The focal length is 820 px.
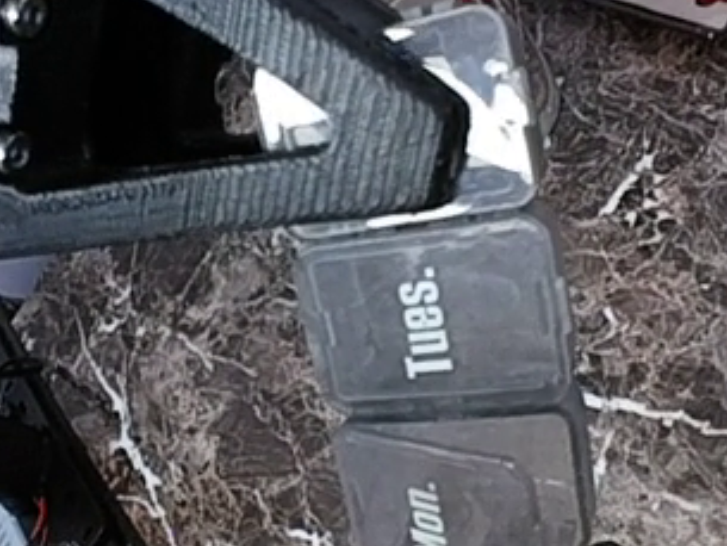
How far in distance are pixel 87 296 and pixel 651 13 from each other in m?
0.45

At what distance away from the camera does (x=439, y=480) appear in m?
0.12

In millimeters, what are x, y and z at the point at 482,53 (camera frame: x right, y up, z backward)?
(16, 29, -104)

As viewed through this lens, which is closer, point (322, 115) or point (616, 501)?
point (322, 115)

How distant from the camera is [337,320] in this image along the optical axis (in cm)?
12.4

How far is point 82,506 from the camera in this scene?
1.667ft

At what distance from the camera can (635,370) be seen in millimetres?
345

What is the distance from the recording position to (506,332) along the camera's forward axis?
0.12 m

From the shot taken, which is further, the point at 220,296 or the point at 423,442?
the point at 220,296

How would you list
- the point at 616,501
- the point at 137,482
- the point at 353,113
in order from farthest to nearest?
the point at 137,482 > the point at 616,501 > the point at 353,113

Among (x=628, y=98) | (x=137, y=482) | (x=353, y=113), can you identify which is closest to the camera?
(x=353, y=113)

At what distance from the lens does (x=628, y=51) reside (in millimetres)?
410

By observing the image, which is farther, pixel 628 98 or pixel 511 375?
pixel 628 98

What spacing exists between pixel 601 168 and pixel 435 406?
301 millimetres

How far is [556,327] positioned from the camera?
11.2cm

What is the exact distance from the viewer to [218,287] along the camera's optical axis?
1.727 feet

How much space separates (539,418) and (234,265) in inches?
16.64

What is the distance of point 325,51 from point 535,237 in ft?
0.12

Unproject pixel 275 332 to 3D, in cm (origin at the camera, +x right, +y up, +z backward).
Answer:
(-5.2, -3.5, -48.1)

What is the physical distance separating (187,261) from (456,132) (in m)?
0.47

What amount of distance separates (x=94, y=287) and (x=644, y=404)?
1.410 ft

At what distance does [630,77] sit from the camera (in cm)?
40.3

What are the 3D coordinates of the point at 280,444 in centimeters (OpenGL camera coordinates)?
(-4.5, -9.5, -44.4)
